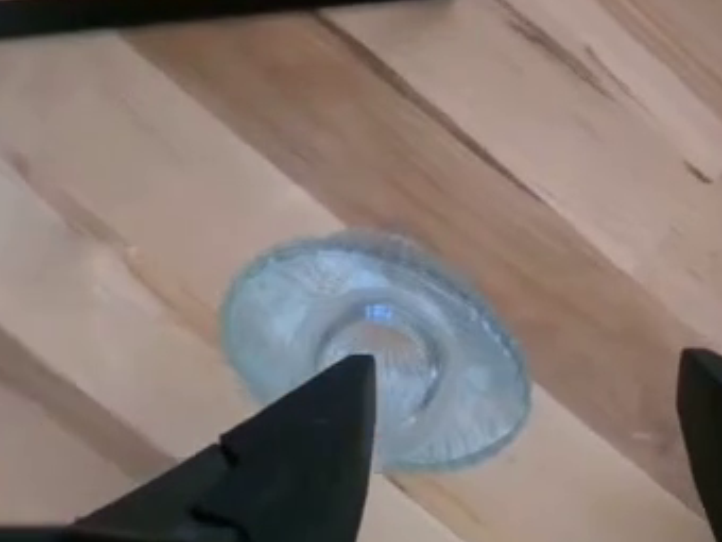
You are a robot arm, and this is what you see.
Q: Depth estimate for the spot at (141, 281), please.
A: From the viewpoint of this photo, the spot at (141, 281) is 22 centimetres away.
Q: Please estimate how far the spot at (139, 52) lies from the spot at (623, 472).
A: In the real scene, the spot at (139, 52) and the spot at (623, 472) are separated by 19 centimetres, point to point.
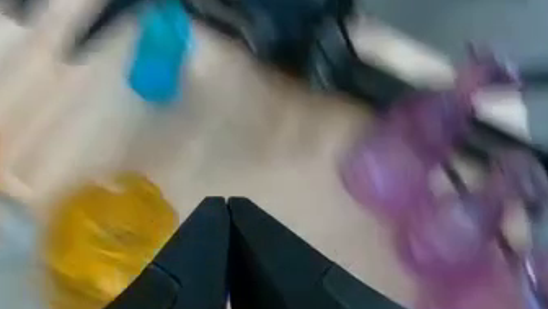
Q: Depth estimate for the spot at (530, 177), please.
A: From the viewpoint of this photo, the spot at (530, 177) is 35 centimetres away.
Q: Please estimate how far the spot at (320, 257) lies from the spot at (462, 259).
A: In the real scene, the spot at (320, 257) and the spot at (462, 259) are separated by 33 centimetres, point to point.
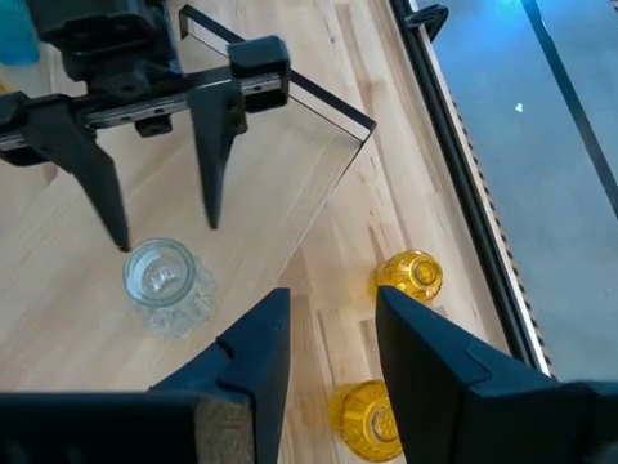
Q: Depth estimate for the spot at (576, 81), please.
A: From the viewpoint of this photo, the spot at (576, 81) is 190 centimetres away.
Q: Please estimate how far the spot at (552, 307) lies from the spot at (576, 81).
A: In the real scene, the spot at (552, 307) and the spot at (576, 81) are separated by 106 centimetres, point to point.
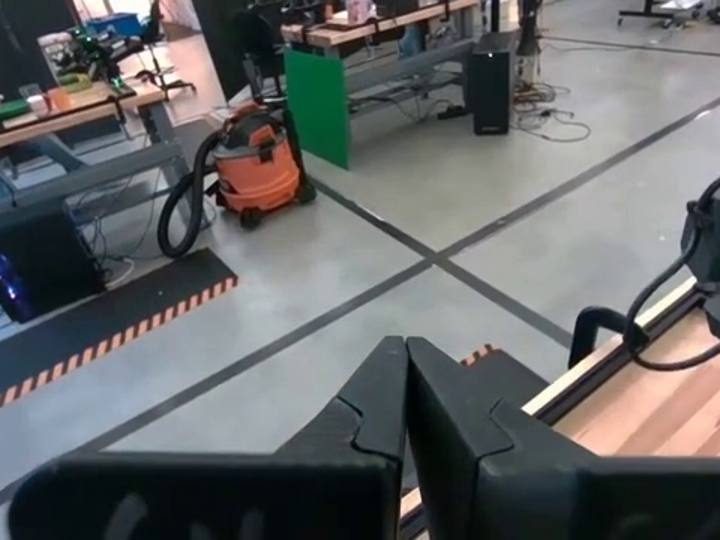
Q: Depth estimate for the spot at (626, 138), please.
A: From the viewpoint of this photo, the spot at (626, 138) is 315 centimetres away.
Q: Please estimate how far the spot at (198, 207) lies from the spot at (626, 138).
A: In the real scene, the spot at (198, 207) and the spot at (626, 138) are separated by 275 centimetres, point to point.
